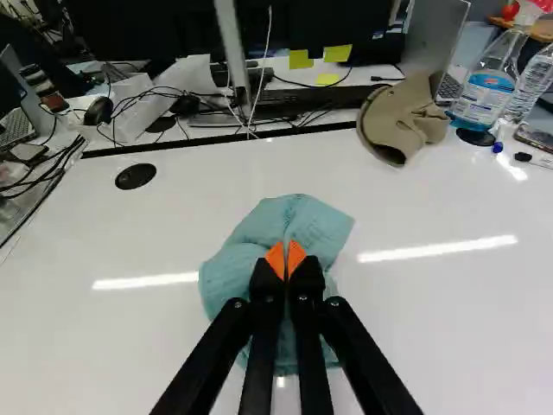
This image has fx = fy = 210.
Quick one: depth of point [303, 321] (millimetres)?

113 mm

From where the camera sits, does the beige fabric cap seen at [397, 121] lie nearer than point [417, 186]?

no

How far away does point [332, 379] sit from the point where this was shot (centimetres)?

22.2 cm

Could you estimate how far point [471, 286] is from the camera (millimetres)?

274 mm

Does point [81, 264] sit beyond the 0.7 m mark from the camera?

no

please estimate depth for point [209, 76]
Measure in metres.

0.599 m

